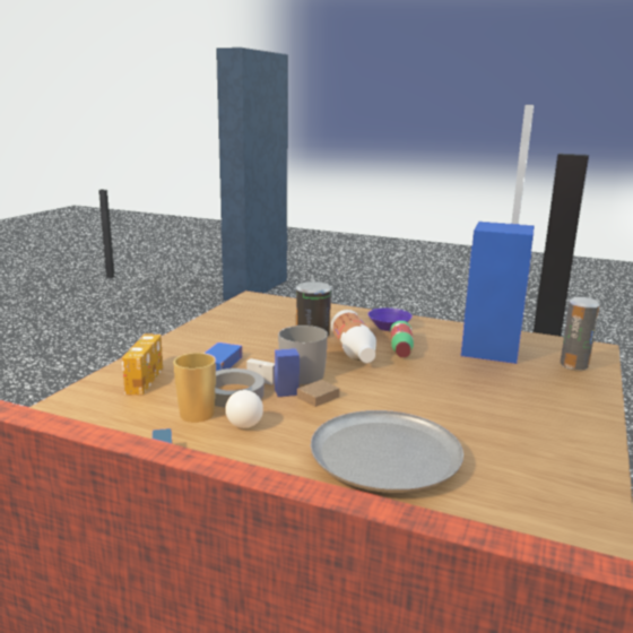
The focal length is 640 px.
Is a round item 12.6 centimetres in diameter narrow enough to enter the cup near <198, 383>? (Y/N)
N

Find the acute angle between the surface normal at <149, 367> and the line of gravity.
90°

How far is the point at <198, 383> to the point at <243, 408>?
8.1 centimetres

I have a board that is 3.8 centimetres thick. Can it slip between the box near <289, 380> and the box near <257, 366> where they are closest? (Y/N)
N

